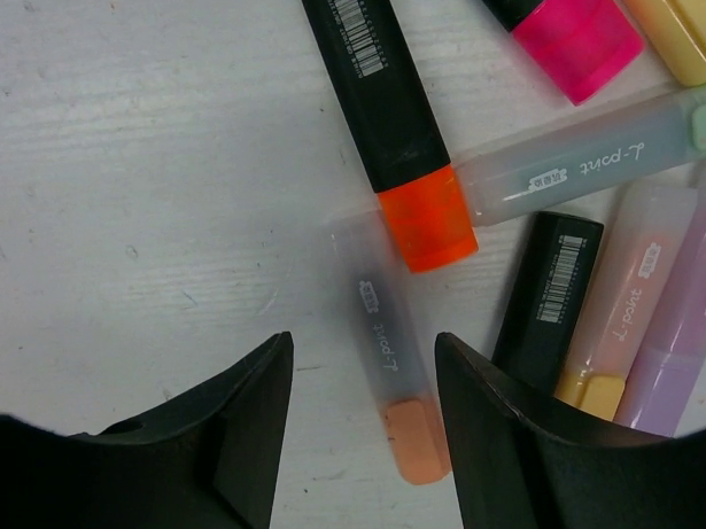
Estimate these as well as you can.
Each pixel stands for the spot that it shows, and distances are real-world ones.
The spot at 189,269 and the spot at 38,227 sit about 5.8 cm from each other.
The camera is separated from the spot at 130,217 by 17.0 cm.
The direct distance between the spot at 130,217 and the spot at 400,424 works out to 13.0 cm.
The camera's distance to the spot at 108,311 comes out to 18.3 cm.
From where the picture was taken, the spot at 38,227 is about 17.3 cm away.
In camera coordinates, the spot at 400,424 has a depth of 17.7 cm.
